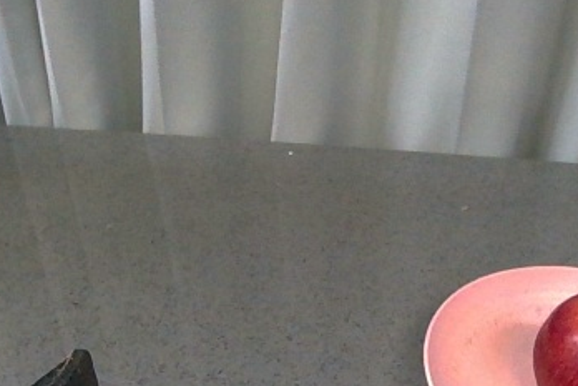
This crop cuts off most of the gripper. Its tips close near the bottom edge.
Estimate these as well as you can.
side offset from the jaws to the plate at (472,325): right by 12 centimeters
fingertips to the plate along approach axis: 30 centimeters
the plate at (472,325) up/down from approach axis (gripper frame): down by 22 centimeters
